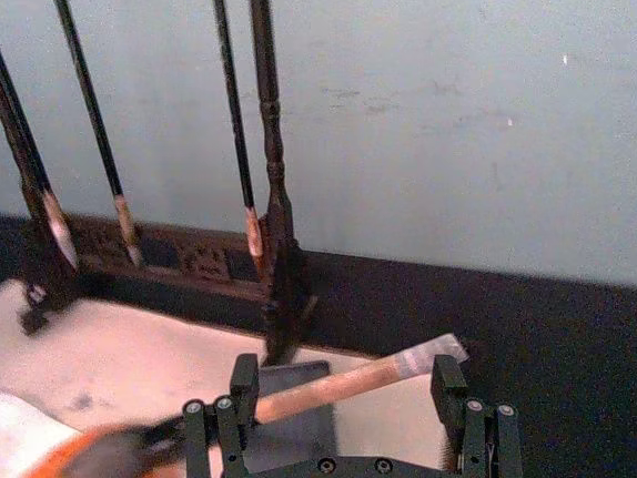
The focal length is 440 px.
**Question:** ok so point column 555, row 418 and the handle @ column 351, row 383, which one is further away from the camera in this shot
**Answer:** point column 555, row 418

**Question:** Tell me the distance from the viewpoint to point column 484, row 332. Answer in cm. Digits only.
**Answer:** 37.4

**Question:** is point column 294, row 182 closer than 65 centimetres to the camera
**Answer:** Yes

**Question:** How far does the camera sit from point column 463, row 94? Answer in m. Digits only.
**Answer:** 0.384

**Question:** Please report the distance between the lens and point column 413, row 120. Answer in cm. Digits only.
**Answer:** 41.1

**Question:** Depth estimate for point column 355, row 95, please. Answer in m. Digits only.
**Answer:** 0.419

